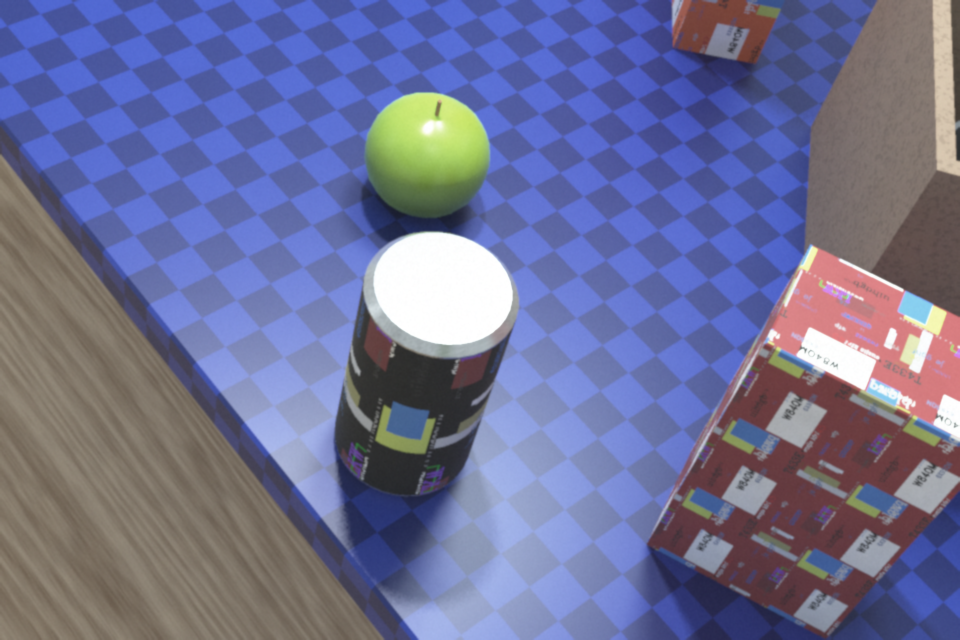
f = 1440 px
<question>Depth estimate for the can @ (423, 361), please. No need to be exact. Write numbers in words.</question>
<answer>fifty-nine centimetres</answer>
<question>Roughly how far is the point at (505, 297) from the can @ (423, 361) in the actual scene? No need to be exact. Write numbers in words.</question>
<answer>five centimetres</answer>
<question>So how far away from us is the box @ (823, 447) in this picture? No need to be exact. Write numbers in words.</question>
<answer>fifty-eight centimetres</answer>
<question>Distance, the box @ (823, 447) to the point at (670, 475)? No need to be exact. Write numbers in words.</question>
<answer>fourteen centimetres</answer>
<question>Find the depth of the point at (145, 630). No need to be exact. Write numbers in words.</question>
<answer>one hundred thirty-two centimetres</answer>
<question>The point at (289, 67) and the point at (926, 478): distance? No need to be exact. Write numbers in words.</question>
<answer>forty-four centimetres</answer>
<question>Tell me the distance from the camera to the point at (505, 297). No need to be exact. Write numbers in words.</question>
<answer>sixty centimetres</answer>
